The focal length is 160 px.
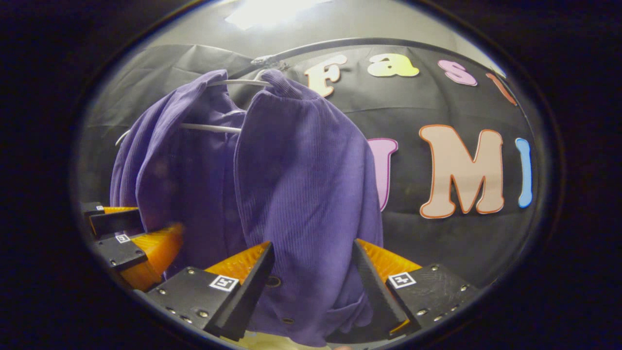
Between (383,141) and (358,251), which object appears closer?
(358,251)

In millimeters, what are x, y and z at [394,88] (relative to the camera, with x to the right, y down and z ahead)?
(304, -374, 419)

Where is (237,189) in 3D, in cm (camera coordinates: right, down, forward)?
(-7.4, 1.3, 14.1)

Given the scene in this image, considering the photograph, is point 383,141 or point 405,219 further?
point 383,141

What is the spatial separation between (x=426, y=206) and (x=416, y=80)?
52.3 centimetres

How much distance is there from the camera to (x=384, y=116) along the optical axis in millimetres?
425

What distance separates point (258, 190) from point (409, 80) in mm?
662

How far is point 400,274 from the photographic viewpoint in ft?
0.22

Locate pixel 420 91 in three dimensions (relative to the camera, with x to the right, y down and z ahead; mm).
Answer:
(385, -353, 366)

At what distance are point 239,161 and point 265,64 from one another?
1.06 m

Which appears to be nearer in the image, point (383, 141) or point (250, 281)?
point (250, 281)

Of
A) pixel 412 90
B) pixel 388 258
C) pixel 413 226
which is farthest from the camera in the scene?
pixel 412 90

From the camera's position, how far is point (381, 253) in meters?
0.10

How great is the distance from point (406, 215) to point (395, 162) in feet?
0.55

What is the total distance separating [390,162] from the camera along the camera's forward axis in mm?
398

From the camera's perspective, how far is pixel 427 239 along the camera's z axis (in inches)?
11.82

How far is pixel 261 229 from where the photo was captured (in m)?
0.15

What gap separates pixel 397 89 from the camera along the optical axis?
414 millimetres

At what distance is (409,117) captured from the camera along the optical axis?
0.38m

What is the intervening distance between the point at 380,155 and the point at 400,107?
0.684ft

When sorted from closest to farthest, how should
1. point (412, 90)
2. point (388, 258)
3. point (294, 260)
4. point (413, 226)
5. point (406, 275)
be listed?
point (406, 275)
point (388, 258)
point (294, 260)
point (413, 226)
point (412, 90)

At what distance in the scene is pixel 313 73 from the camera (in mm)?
643

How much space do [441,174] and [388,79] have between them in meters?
0.45
